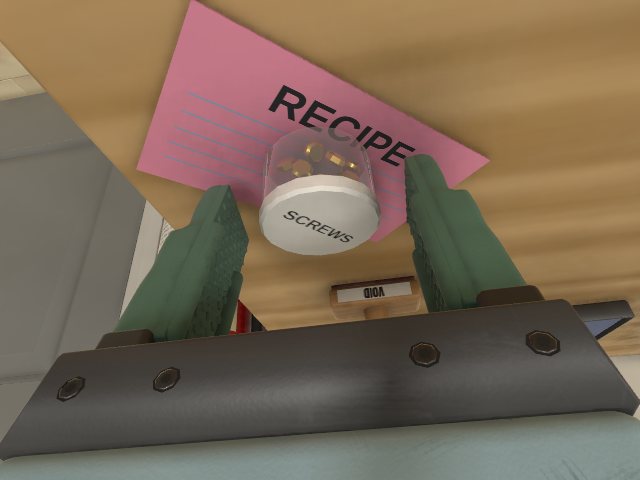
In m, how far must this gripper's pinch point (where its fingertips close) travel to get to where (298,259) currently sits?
0.086

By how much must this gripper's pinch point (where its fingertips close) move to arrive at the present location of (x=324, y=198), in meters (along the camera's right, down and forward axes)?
(0.001, 0.001, -0.025)

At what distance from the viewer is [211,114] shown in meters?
0.134

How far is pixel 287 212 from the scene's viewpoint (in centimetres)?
13.4

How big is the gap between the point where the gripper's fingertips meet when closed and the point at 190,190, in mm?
62

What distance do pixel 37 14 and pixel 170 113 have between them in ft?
0.137

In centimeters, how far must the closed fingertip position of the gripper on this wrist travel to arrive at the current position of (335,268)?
10.0

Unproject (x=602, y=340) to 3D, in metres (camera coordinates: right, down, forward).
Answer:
(0.329, 0.117, 0.444)

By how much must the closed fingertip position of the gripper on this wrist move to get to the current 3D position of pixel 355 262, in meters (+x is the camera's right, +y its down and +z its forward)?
(0.022, 0.030, 0.088)

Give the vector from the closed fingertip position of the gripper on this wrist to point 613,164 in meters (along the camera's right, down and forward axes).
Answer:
(0.133, -0.019, 0.020)

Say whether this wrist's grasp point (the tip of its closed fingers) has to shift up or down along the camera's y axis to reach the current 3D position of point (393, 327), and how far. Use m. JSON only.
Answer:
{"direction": "down", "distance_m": 0.030}

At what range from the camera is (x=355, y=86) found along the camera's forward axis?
5.12 inches

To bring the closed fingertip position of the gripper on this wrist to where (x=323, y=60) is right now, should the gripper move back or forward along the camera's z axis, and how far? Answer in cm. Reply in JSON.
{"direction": "back", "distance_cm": 3.2}

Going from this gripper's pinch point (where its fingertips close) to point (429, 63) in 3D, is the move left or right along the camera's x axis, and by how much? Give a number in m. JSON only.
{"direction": "right", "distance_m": 0.035}

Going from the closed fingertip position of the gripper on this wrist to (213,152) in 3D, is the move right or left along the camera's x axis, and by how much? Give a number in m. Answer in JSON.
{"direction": "left", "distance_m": 0.042}

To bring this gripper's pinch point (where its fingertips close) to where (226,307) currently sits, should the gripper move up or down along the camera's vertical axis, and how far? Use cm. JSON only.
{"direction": "down", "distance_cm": 3.8}

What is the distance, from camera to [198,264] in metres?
0.109

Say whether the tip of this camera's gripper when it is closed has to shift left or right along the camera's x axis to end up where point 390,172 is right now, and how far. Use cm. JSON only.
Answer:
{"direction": "right", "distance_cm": 3.0}

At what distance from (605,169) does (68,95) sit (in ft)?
0.727

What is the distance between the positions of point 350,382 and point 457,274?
0.042 meters
